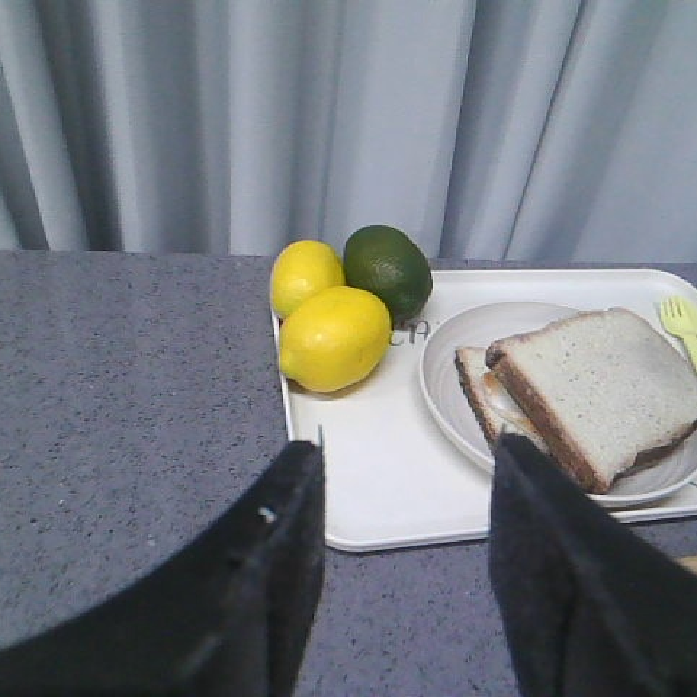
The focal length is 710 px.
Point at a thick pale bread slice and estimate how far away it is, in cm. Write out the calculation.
Location: (603, 385)
Opposite edges: (557, 322), (650, 452)
Apparent size = √((650 − 557)² + (452 − 322)²) = 160 px
True size ≈ 10.0 cm
Distance = focal length × true size / apparent size = 710 × 10.0 / 160 = 44.4 cm
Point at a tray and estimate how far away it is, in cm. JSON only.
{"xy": [402, 490], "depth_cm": 42.2}
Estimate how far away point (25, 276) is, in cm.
54.2
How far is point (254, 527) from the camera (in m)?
0.082
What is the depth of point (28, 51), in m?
0.492
